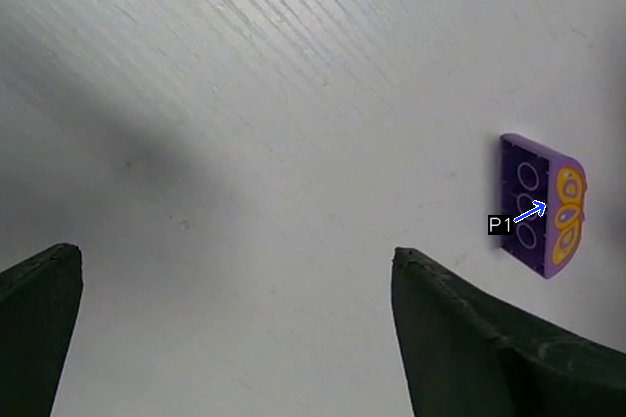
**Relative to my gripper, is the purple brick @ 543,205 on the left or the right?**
Right

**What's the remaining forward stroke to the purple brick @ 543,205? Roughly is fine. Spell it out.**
Eight centimetres

